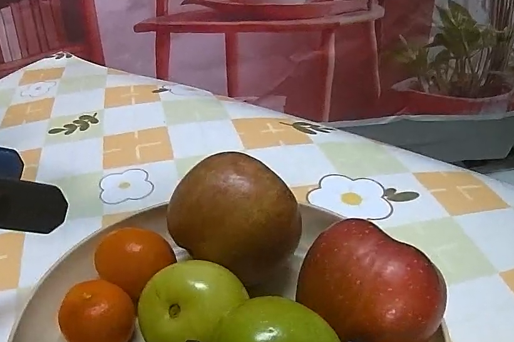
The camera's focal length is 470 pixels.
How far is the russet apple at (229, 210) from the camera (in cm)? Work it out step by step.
Actual size: about 6.4 cm
Endpoints: (179, 182), (295, 248)
Apparent size = sqrt((295 - 179)^2 + (248 - 182)^2) = 133 px
Depth = focal length * actual size / apparent size = 470 * 6.4 / 133 = 22.6 cm
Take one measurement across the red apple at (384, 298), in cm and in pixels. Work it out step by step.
Actual size: about 6.1 cm
Endpoints: (307, 254), (438, 328)
Apparent size = sqrt((438 - 307)^2 + (328 - 254)^2) = 150 px
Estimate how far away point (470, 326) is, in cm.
22.6
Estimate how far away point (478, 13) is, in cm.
84.0
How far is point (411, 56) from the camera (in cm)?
88.5
